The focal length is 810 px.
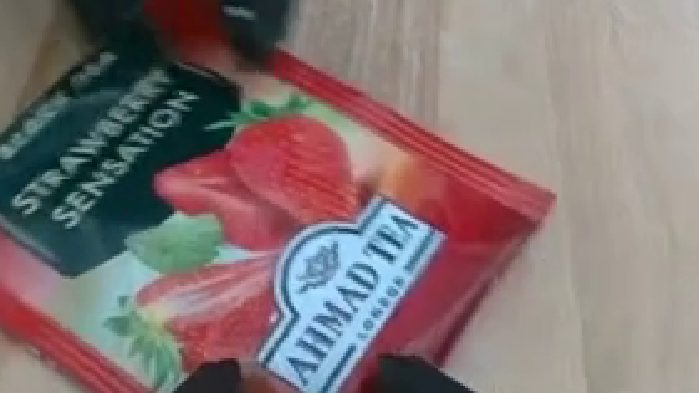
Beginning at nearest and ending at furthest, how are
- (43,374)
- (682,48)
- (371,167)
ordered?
(43,374), (371,167), (682,48)

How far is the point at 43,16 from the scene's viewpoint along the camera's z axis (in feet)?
0.513

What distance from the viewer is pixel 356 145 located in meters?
0.148

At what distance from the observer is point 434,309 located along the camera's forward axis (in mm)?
132

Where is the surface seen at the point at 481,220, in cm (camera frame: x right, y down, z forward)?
(2.2, 0.4, 14.4)

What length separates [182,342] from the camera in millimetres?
119

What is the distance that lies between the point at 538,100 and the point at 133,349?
98 millimetres

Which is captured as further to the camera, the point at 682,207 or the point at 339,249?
the point at 682,207

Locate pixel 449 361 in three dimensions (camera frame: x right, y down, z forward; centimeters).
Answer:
(1.6, 2.7, 13.4)

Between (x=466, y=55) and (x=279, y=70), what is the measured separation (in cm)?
4.2

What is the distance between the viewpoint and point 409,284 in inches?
5.24

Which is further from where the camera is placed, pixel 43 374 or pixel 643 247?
pixel 643 247

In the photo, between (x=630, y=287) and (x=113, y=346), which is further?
(x=630, y=287)

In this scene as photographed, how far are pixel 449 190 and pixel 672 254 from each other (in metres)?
0.044

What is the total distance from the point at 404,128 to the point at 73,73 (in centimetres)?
6.2

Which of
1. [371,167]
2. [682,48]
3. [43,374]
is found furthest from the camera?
[682,48]

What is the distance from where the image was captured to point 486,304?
0.142m

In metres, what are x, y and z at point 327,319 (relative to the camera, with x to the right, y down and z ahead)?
(-0.004, 0.019, 0.126)

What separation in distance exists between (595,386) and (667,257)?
32 millimetres

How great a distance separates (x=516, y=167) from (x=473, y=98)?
0.018m

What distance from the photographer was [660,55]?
0.187m

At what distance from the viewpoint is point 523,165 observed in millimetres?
161

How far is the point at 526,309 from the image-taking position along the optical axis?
0.143m
